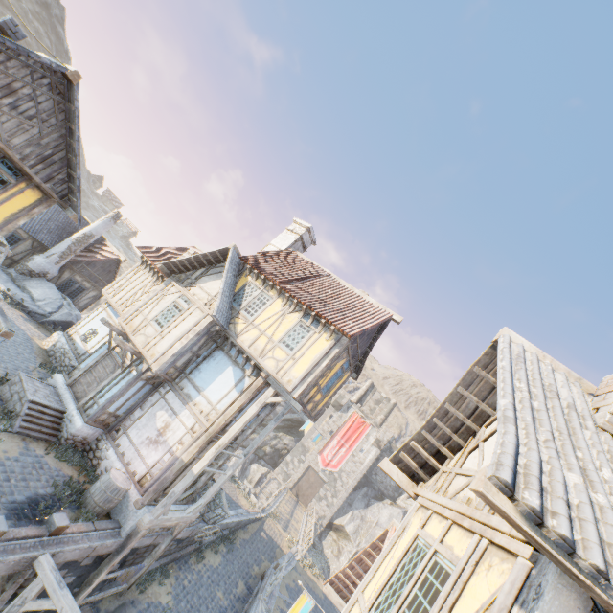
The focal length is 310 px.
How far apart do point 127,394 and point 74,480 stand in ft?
10.3

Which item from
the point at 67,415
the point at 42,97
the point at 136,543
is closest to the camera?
the point at 42,97

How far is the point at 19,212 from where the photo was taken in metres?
10.5

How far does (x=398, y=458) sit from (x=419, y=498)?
82 centimetres

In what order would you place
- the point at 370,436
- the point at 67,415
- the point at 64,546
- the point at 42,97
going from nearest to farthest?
the point at 64,546
the point at 42,97
the point at 67,415
the point at 370,436

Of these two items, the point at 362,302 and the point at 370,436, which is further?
the point at 370,436

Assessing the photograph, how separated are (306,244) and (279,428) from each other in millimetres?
34118

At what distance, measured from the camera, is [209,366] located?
509 inches

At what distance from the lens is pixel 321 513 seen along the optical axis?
128ft

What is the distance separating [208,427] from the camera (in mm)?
11516

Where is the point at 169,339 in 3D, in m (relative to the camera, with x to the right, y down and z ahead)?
(-5.68, 1.37, 12.66)

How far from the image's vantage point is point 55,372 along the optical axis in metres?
14.8

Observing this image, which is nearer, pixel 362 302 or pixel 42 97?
pixel 42 97

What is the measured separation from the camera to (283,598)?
607 inches

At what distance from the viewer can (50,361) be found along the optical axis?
15.7 metres

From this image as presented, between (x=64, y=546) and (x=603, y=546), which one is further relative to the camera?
(x=64, y=546)

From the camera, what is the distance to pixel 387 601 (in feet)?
14.7

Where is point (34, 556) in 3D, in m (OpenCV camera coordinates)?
(-6.41, 5.90, 7.21)

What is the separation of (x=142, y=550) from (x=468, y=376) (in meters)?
13.7

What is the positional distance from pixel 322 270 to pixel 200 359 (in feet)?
24.6

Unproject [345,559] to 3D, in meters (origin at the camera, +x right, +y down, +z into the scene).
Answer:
(4.49, 29.29, 35.44)

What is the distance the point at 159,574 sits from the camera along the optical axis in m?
13.1

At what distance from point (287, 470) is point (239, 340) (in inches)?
1390
